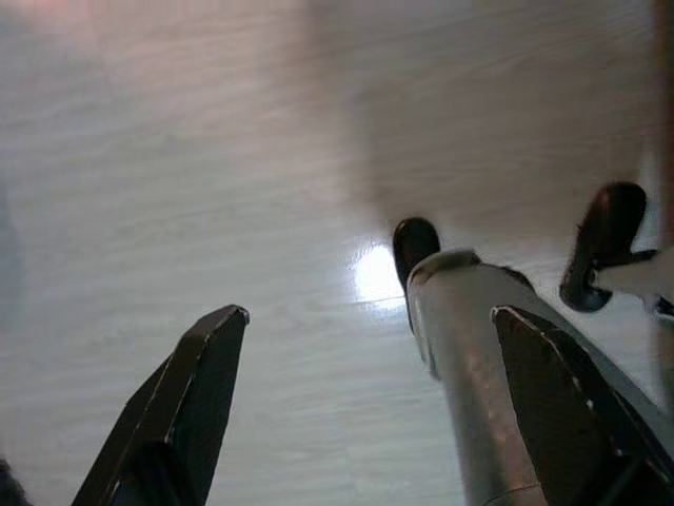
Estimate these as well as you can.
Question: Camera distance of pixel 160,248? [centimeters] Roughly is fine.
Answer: 62 cm.

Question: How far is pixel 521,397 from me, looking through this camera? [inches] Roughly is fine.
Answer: 4 in.

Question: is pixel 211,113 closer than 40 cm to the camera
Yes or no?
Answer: No.

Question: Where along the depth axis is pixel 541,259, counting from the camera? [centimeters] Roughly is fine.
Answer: 59 cm.

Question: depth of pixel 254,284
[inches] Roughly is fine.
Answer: 25 in.

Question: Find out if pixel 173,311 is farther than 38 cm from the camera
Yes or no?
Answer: Yes.

